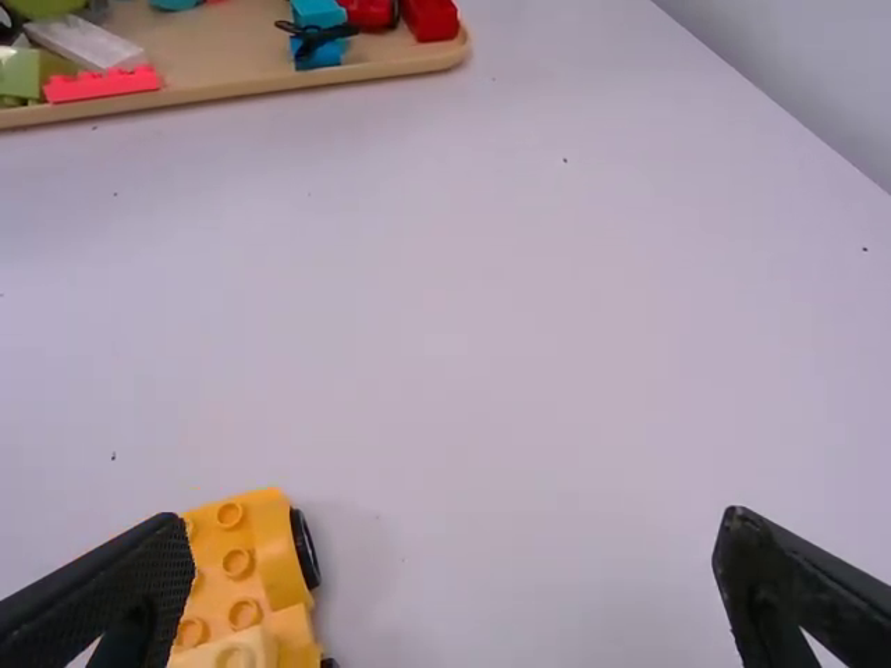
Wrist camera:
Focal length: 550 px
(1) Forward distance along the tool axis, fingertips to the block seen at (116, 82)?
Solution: 306 millimetres
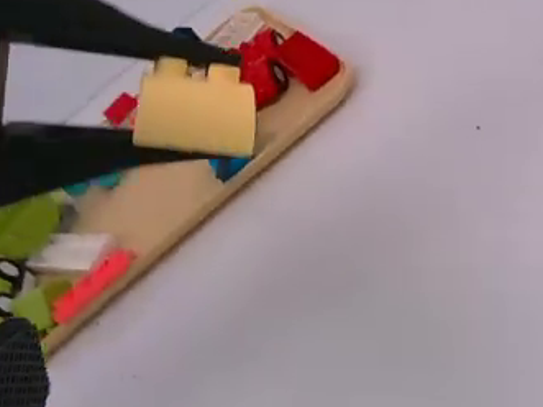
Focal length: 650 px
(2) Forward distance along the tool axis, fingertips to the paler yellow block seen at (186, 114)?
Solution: 87 millimetres
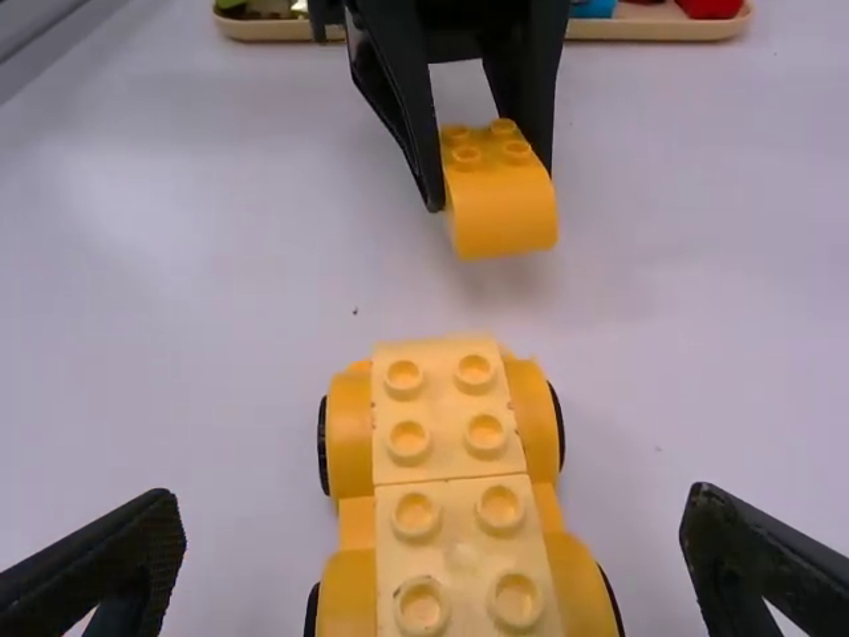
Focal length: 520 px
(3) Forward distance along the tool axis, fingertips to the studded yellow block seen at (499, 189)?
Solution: 90 millimetres
